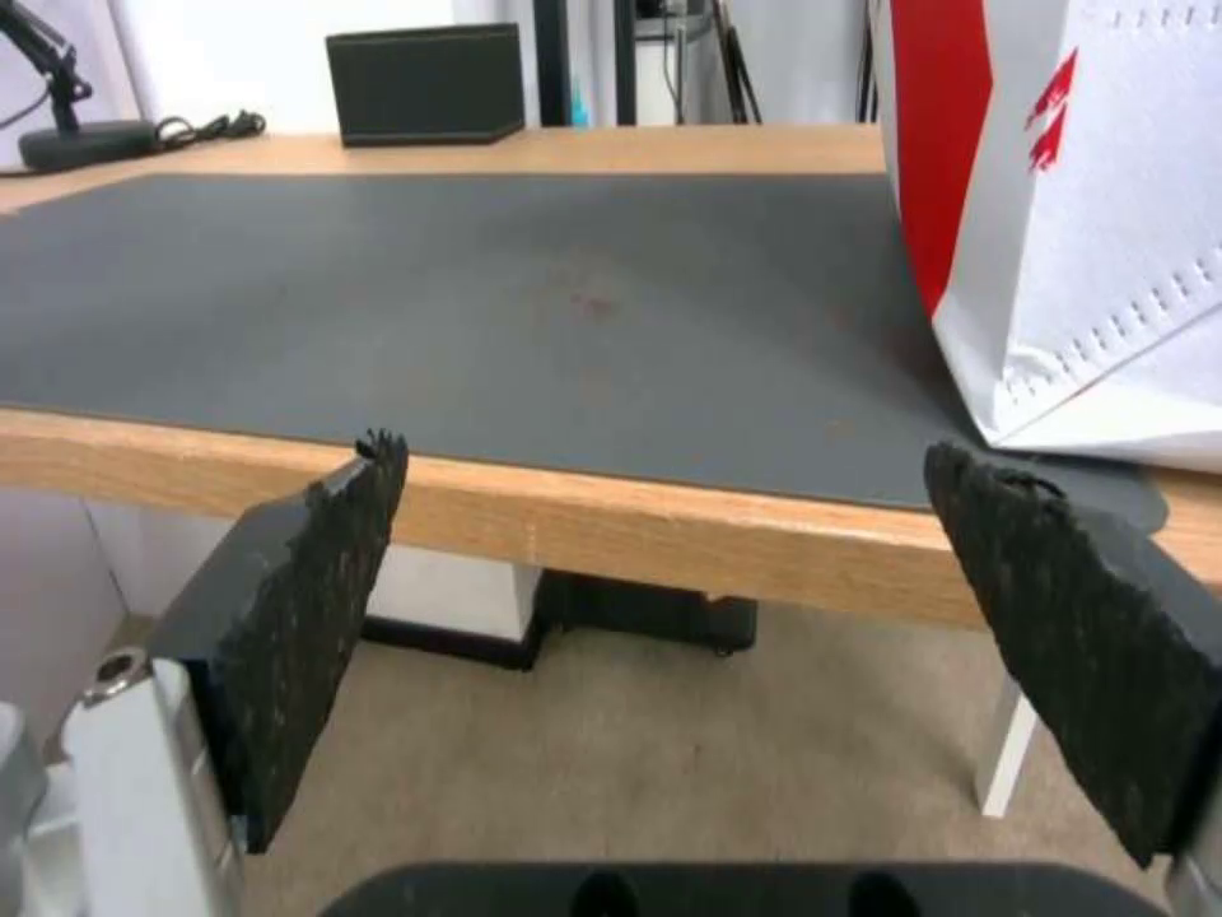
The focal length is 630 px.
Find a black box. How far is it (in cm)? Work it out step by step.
Location: (414, 84)
Opposite edges: (335, 94), (521, 81)
Span in the image = √((521 - 335)² + (94 - 81)²) = 186 px
Actual span ≈ 22.4 cm
Distance = focal length · actual span / span in the image = 630 · 22.4 / 186 = 75.9 cm
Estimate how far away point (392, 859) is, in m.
0.959
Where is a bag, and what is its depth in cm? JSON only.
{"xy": [1054, 125], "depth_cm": 17.9}
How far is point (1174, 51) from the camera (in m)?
0.165
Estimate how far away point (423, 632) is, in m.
1.252
